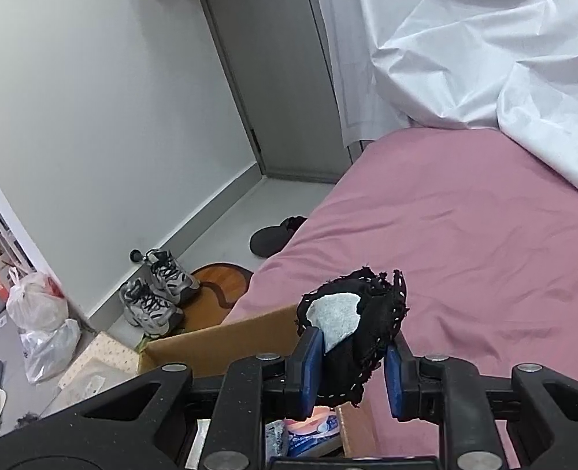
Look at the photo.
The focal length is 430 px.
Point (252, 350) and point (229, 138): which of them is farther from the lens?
Point (229, 138).

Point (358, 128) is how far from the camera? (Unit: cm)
85 cm.

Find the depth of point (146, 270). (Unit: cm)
127 cm.

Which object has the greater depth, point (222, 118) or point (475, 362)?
Point (222, 118).

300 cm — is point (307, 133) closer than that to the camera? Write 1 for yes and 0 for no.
1

